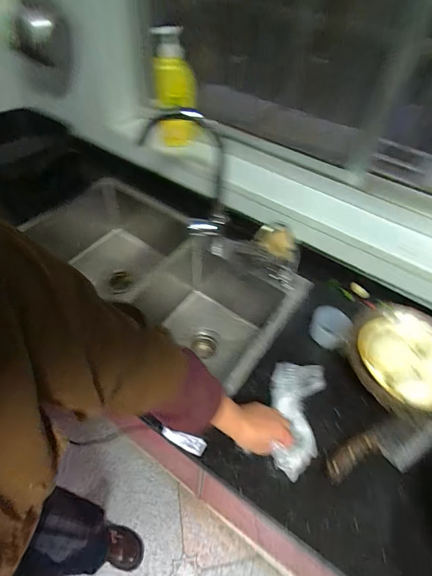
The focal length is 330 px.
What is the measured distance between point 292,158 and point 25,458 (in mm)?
831

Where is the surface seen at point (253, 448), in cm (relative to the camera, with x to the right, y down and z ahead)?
(6.0, 25.8, 52.2)

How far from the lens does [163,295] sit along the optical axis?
1053mm

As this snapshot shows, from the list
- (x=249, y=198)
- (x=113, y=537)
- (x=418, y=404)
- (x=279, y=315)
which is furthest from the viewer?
(x=113, y=537)

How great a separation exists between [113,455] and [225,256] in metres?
0.852

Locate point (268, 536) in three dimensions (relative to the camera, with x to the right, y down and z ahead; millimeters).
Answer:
(162, 770, 1011)

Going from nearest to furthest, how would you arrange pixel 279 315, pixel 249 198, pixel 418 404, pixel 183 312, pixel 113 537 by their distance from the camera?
1. pixel 418 404
2. pixel 279 315
3. pixel 249 198
4. pixel 183 312
5. pixel 113 537

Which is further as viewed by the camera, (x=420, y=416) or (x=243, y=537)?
(x=243, y=537)

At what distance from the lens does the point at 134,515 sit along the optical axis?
1.095m

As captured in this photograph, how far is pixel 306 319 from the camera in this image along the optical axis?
753 millimetres

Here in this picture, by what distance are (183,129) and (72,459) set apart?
1.156 m

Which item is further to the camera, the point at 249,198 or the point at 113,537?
the point at 113,537

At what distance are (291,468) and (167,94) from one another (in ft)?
3.002

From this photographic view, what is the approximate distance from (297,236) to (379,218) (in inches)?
7.84

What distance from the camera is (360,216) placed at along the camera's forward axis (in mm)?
820

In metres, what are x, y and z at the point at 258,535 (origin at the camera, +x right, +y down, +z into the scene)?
(0.133, 0.771, 1.018)

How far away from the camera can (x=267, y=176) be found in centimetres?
91.2

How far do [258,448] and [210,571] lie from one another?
804 mm

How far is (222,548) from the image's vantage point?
1.051 meters

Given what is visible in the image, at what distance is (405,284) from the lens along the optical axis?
2.463 feet

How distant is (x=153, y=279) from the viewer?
3.389 feet

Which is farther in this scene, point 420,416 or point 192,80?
point 192,80

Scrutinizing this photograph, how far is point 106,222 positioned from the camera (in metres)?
1.126
